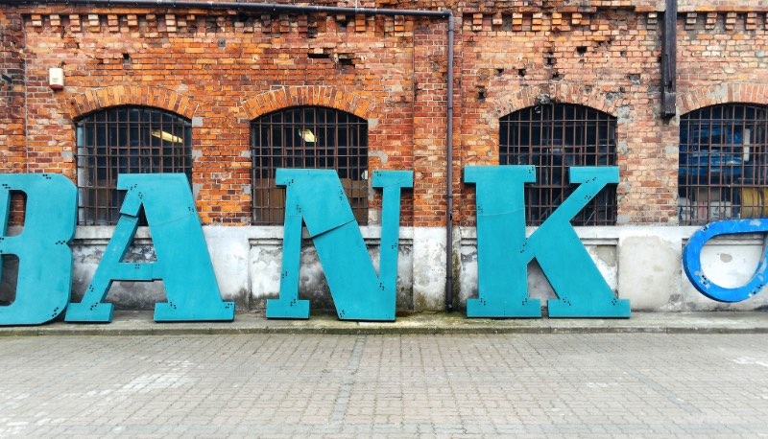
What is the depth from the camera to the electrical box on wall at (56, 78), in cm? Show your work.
Opposite edges: (56, 67), (56, 90)
Actual size across the line of sight ≈ 35.9 cm
Size in the image = 90 - 67 = 23 px
Focal length ≈ 500 px
Distance = focal length × actual size / size in the image = 500 × 35.9 / 23 = 780.4 cm
